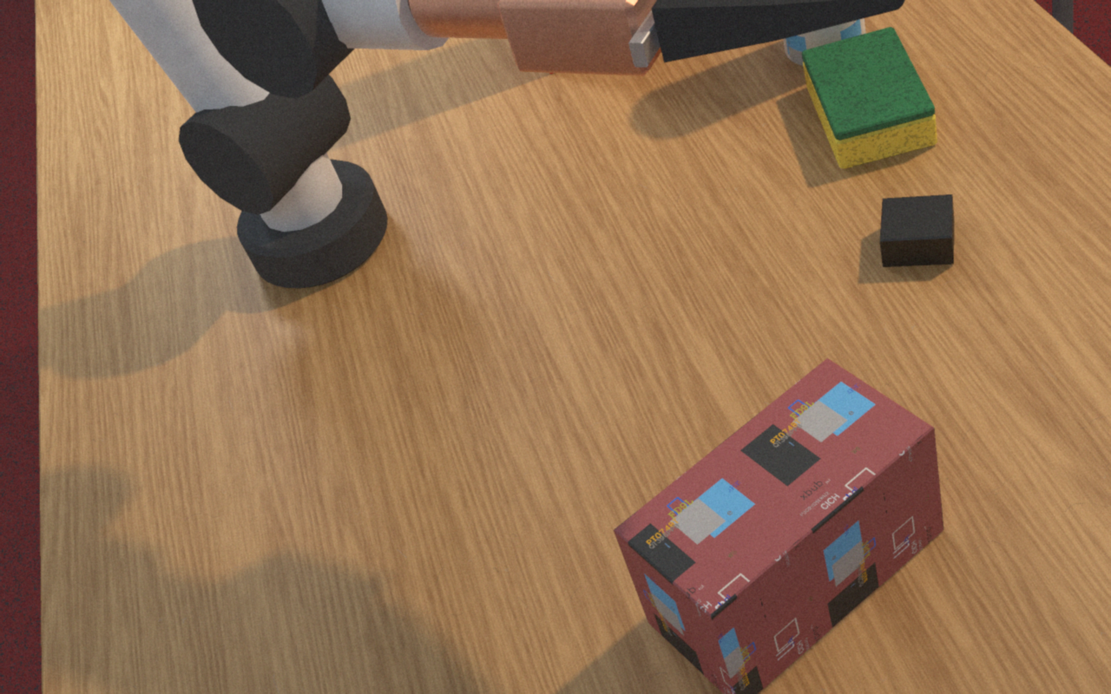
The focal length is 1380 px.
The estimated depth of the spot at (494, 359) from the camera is 79.4 cm.
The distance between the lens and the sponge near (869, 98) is 82.4 cm.
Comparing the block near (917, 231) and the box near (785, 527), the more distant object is the block.
